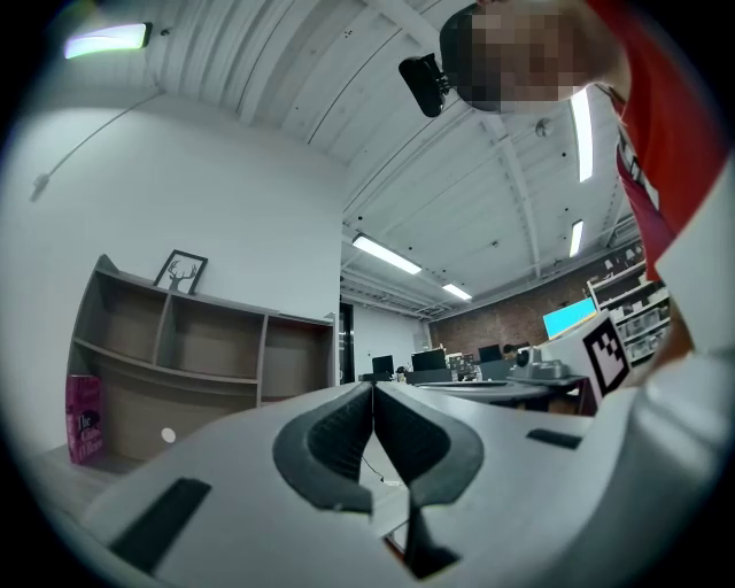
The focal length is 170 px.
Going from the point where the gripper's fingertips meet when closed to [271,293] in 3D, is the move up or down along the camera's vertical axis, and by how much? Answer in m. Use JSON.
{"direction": "up", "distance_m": 0.054}

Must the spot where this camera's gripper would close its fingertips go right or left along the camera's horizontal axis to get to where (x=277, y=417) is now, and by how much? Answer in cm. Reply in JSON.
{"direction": "left", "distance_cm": 4.7}

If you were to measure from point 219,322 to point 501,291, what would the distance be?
550.1 centimetres

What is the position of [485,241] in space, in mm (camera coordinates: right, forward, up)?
(1978, 2550, 881)

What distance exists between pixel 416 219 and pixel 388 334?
3055 mm

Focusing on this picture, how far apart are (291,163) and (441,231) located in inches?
84.08

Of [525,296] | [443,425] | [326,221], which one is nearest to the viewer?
[443,425]

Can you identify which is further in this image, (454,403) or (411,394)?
(411,394)

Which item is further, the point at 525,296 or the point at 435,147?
the point at 525,296

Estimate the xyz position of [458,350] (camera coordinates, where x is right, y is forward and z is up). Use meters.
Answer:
(2.656, 4.627, -1.692)

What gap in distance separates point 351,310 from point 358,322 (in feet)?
1.05

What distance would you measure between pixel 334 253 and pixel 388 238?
67.52 inches

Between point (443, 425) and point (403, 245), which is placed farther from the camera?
point (403, 245)

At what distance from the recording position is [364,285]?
3.68m

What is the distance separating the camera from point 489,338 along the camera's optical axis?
408.9cm

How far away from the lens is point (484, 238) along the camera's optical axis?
8.141ft

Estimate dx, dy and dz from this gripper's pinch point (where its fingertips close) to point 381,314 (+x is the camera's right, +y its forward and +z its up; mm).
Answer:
(346, 4461, -496)

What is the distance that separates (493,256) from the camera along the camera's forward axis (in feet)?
9.59

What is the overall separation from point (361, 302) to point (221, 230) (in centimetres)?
365.0

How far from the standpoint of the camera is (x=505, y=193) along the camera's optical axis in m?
1.69

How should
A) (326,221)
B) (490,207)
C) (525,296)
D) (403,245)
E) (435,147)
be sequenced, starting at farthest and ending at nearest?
1. (525,296)
2. (403,245)
3. (490,207)
4. (435,147)
5. (326,221)

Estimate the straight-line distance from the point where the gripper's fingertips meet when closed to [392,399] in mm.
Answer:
21

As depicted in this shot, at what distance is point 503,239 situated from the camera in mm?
2478

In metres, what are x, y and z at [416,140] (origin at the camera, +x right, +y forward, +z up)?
(0.442, 1.265, 1.421)

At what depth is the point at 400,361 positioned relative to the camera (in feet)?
14.22

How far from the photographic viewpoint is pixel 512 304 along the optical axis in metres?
3.88

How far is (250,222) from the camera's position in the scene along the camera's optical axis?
705mm
